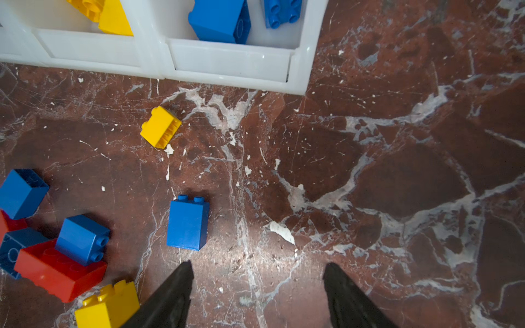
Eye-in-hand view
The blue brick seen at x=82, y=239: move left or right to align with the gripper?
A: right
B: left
A: right
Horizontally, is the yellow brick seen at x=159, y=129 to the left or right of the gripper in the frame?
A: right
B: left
B: left
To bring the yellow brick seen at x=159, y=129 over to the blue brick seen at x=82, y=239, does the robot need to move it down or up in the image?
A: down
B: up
A: down
